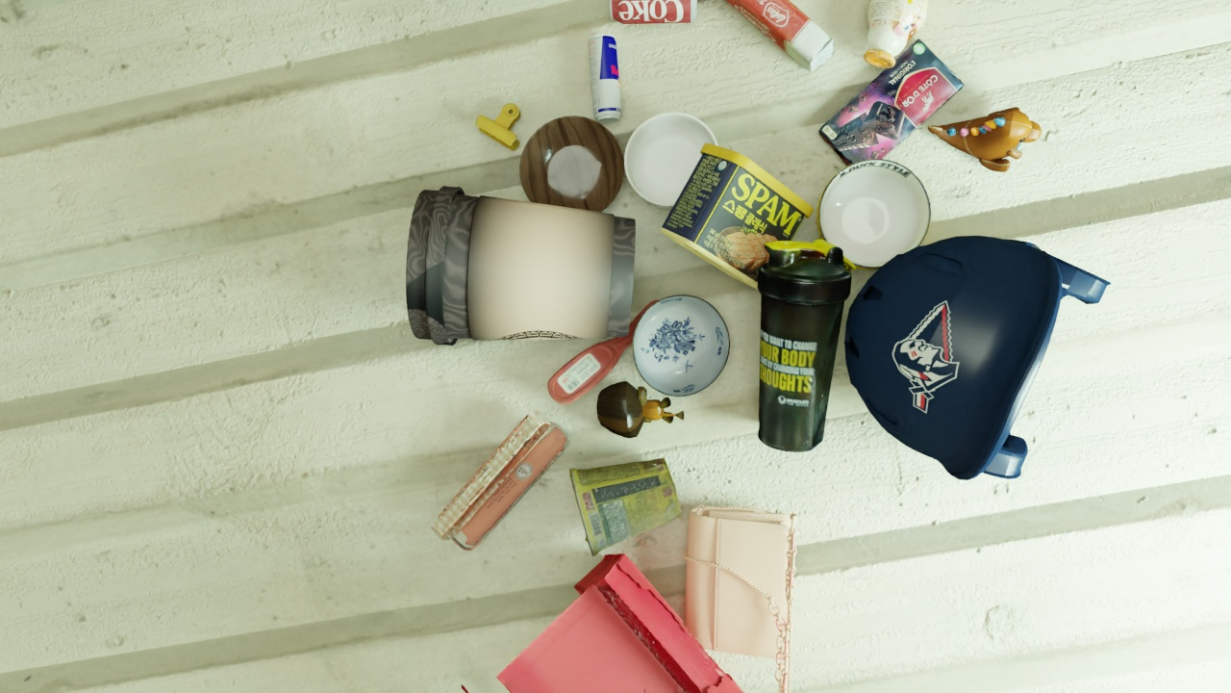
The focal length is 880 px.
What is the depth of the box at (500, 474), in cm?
100.9
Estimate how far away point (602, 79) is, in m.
0.99
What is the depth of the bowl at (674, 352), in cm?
98.5
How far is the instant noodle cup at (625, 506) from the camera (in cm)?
98.0
